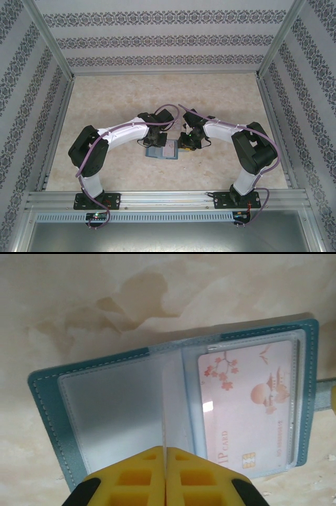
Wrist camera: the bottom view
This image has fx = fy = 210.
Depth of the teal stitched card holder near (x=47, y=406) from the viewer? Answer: 13 cm
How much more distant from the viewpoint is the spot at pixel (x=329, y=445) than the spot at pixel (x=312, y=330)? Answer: 3 cm
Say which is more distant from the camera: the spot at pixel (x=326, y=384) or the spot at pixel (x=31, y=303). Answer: the spot at pixel (x=326, y=384)
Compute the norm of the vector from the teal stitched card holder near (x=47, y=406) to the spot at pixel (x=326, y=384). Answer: 18 cm
